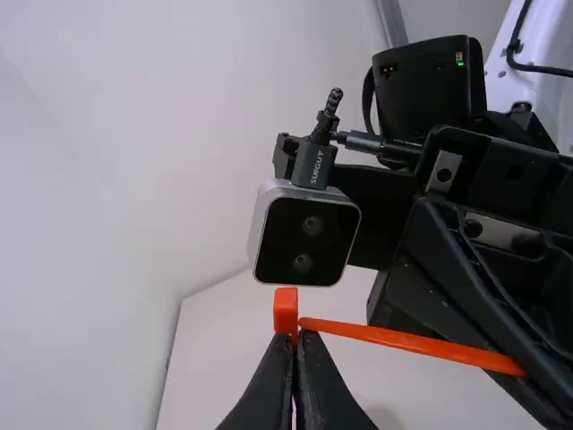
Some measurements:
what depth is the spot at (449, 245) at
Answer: 11.7 centimeters
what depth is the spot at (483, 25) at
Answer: 86.0 centimeters
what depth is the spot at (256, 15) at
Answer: 78.9 centimeters
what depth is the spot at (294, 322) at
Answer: 9.1 centimeters
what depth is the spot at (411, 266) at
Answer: 13.6 centimeters
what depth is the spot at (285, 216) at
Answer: 13.8 centimeters
